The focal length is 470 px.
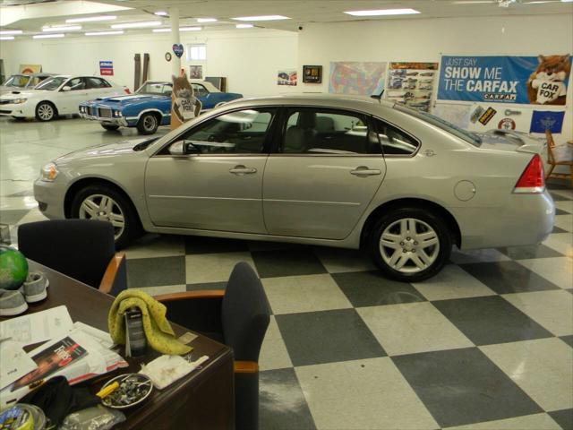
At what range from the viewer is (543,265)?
4.01m

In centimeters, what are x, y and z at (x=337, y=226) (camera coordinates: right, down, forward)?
(39, 9, 359)

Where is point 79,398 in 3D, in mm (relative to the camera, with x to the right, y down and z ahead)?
(-563, 498, 1271)

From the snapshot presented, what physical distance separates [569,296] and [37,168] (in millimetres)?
7333

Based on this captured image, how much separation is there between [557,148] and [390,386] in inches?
236

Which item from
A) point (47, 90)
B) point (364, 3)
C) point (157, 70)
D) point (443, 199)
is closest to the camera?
point (443, 199)

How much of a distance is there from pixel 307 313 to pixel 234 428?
161cm

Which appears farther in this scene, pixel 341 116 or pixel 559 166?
pixel 559 166

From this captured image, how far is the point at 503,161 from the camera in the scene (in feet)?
10.8

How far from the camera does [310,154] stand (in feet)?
11.7

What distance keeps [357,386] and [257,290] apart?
1052mm

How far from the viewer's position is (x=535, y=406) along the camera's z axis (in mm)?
2311

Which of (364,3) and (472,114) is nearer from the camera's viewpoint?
(364,3)

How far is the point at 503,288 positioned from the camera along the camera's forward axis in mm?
3590

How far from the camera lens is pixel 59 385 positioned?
1251 millimetres

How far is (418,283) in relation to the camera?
361 cm

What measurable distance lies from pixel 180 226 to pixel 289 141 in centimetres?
117

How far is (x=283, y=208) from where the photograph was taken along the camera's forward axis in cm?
363

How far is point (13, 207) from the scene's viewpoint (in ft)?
17.7

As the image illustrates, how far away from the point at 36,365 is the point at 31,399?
0.19 meters

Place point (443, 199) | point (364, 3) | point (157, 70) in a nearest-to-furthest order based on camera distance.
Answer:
1. point (443, 199)
2. point (364, 3)
3. point (157, 70)

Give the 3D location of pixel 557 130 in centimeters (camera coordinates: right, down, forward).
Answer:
(431, -134, 743)

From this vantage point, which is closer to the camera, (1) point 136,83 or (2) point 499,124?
(2) point 499,124
